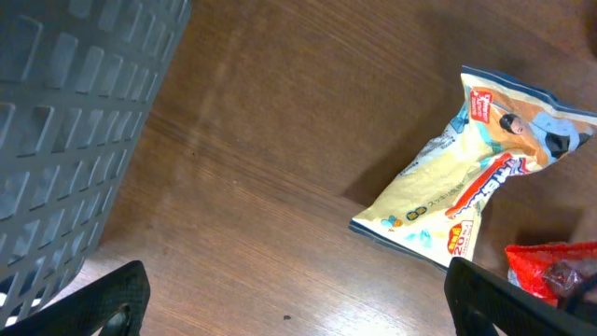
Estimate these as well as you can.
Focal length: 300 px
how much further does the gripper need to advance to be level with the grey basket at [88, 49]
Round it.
Around 10 cm to go.

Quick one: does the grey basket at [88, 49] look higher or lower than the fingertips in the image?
In the image, the grey basket at [88, 49] appears higher than the fingertips.

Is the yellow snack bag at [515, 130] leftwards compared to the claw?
no

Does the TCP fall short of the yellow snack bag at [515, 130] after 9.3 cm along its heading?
yes

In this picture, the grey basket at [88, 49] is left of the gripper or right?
Looks like left.

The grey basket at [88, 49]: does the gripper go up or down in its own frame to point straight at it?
Shift up.

